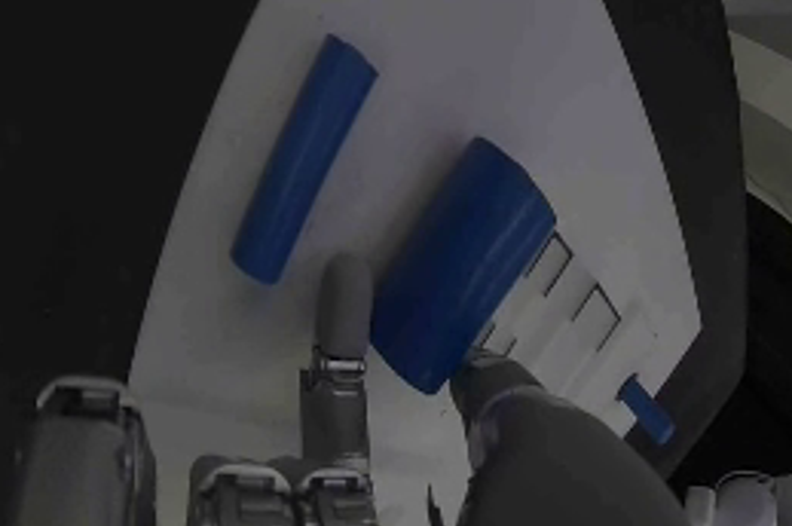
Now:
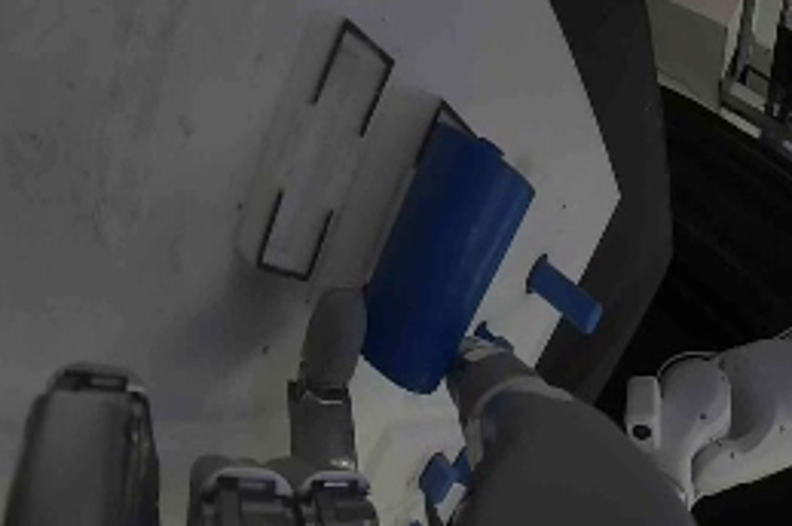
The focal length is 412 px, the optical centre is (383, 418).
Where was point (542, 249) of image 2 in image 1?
[633, 368]
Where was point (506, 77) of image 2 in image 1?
[629, 244]
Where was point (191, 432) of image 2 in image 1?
[379, 457]
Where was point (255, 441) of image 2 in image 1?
[414, 473]
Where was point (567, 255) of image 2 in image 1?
[650, 374]
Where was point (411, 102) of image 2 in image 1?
[573, 272]
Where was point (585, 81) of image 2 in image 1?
[685, 240]
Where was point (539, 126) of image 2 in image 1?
[646, 277]
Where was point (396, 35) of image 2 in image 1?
[567, 217]
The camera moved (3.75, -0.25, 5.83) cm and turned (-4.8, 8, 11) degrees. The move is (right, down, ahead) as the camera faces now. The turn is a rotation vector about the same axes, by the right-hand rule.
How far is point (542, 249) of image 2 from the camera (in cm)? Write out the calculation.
Same point in image 1: (633, 368)
Lens distortion: too large to triangulate
Depth ≈ 22.0 cm
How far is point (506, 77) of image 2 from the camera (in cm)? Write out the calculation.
Same point in image 1: (629, 244)
Lens distortion: too large to triangulate
Depth ≈ 14.0 cm
